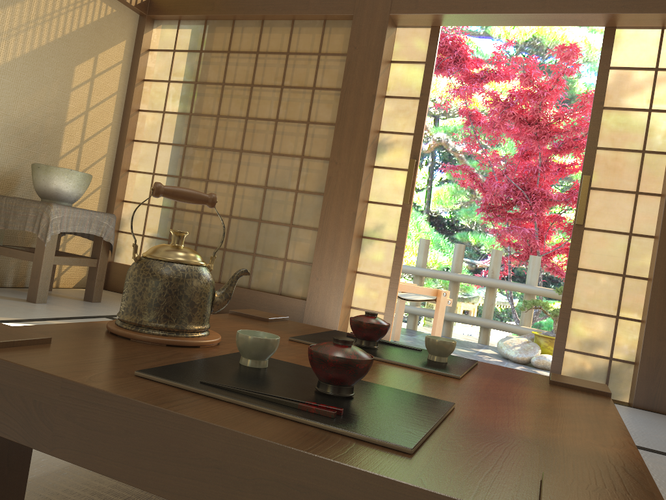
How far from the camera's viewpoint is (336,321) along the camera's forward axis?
3.86 meters

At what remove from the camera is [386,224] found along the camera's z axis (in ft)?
13.1

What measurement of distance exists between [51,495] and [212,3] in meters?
4.07

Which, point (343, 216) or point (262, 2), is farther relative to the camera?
point (262, 2)

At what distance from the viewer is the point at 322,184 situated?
4.07 metres

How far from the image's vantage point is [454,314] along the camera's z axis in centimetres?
623

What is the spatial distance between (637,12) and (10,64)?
3.84m

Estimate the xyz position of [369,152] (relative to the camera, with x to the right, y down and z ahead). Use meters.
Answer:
(0.24, -0.66, 3.91)

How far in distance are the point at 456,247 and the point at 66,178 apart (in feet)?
13.6

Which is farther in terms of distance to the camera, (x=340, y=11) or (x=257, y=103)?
(x=257, y=103)

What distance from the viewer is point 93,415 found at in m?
0.71

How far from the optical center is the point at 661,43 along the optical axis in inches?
136

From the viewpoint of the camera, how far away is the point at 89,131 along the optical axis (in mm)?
4360

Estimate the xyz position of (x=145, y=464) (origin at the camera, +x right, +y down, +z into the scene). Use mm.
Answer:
(-221, 253, 680)

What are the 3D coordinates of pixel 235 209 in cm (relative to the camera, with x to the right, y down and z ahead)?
(-73, -30, 431)

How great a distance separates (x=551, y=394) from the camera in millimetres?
1194

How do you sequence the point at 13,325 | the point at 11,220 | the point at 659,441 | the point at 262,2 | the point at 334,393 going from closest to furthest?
the point at 334,393 < the point at 659,441 < the point at 13,325 < the point at 11,220 < the point at 262,2

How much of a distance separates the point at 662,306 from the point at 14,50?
4.20 m

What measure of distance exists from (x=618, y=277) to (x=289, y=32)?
9.21 feet

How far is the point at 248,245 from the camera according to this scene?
4251 millimetres

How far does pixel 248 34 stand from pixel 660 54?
9.18ft

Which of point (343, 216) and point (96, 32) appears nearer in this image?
point (343, 216)

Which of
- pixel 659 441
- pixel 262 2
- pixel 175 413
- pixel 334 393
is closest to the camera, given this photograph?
pixel 175 413
